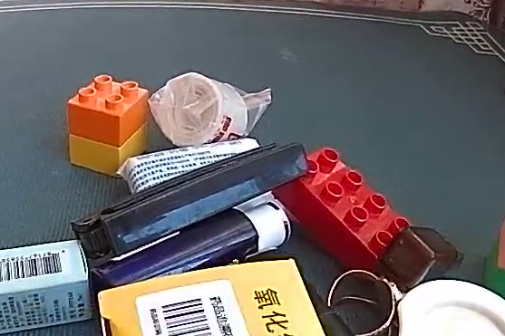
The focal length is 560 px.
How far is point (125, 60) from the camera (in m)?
0.401
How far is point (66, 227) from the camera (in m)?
0.258
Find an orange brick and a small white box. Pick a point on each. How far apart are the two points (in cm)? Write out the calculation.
Orange brick: pixel (107, 110), depth ≈ 26.8 cm
Small white box: pixel (12, 289), depth ≈ 19.3 cm
Gap in the image plane ≈ 8.4 cm
Depth gap = 26.8 − 19.3 = 7.5 cm
Straight-line distance = √(gap in the image plane² + depth gap²) = √(8.4² + 7.5²) = 11.3 cm
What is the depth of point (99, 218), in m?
0.211
